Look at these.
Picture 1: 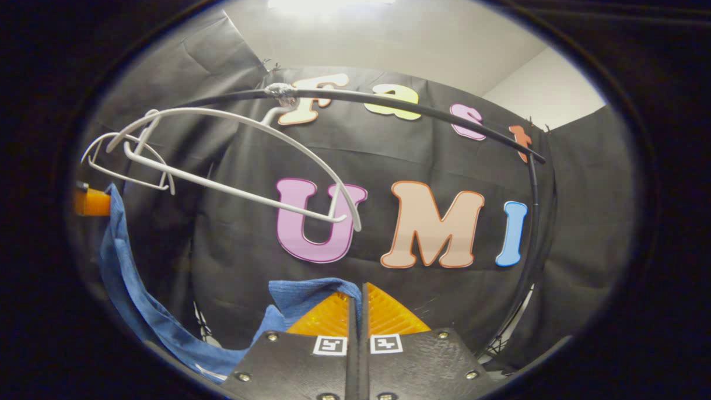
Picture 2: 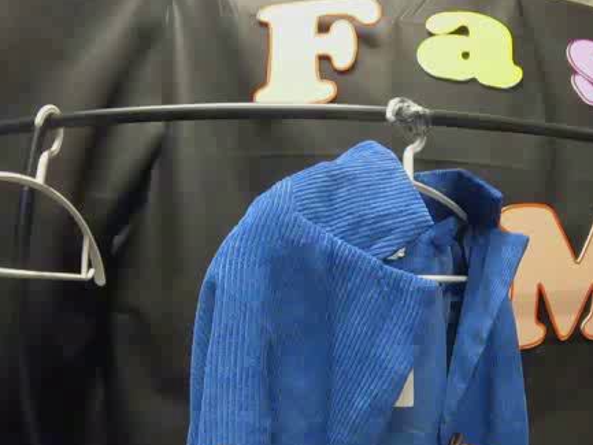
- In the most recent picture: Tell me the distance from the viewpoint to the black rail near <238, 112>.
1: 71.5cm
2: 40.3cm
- 2
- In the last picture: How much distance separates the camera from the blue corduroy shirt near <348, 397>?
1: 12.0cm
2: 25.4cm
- 2
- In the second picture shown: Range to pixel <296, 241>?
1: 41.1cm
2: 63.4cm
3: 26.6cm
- 3
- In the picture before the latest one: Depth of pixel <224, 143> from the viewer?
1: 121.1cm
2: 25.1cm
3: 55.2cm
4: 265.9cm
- 3
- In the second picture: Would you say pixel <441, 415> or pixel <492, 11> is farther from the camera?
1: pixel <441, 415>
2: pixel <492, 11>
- 2
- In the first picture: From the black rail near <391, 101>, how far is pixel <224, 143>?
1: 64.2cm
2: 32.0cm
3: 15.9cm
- 1
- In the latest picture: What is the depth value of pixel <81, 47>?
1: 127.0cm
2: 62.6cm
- 2
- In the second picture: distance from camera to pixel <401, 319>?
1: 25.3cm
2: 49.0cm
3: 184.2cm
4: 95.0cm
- 1
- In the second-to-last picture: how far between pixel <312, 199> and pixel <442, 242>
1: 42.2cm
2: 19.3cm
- 1
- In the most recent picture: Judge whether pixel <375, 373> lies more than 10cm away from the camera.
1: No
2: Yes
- 2
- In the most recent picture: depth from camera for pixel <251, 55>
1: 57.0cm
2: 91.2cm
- 2
